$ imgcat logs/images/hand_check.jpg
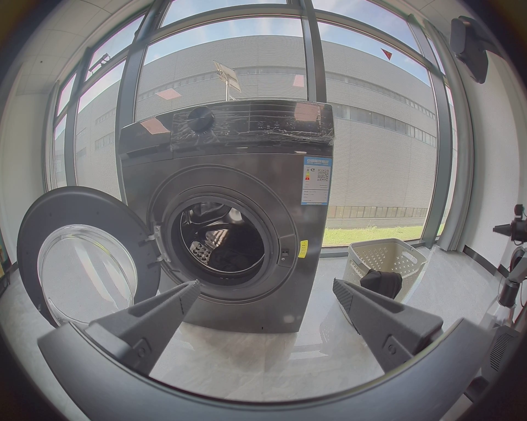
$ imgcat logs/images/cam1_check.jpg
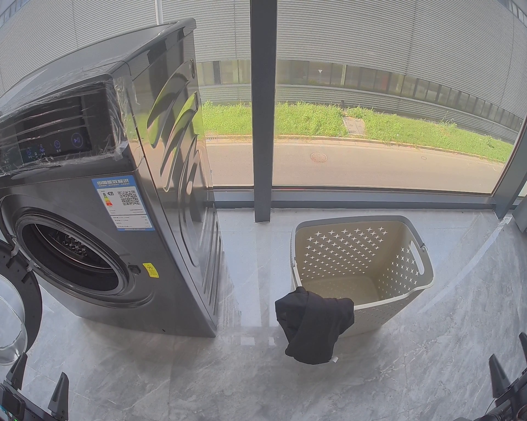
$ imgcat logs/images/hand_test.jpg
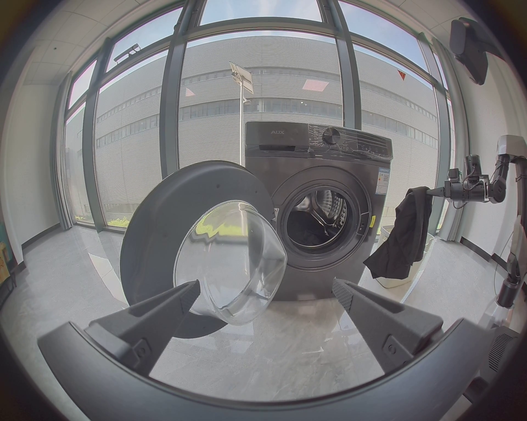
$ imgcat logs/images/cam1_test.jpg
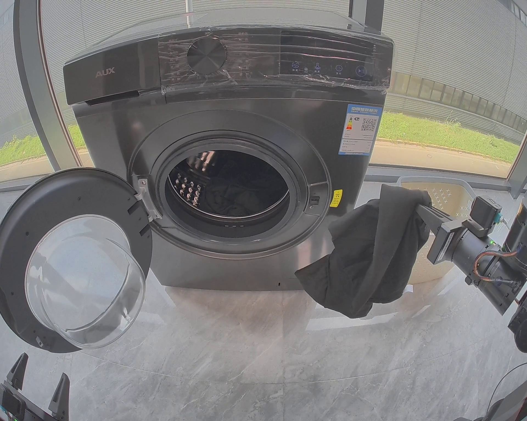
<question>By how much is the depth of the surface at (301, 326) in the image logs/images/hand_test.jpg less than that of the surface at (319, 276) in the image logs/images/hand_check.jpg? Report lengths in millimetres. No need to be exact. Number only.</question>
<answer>331</answer>
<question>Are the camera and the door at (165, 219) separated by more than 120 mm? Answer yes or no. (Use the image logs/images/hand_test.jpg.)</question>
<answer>yes</answer>
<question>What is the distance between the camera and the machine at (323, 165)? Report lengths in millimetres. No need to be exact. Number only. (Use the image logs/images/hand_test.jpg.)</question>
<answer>466</answer>
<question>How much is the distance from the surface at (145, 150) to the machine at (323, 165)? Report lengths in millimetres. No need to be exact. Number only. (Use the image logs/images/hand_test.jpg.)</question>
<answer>1441</answer>
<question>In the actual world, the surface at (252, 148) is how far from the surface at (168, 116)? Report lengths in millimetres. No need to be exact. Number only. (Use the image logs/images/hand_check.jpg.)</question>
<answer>235</answer>
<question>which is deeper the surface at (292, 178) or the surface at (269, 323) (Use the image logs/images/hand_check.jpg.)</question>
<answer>surface at (269, 323)</answer>
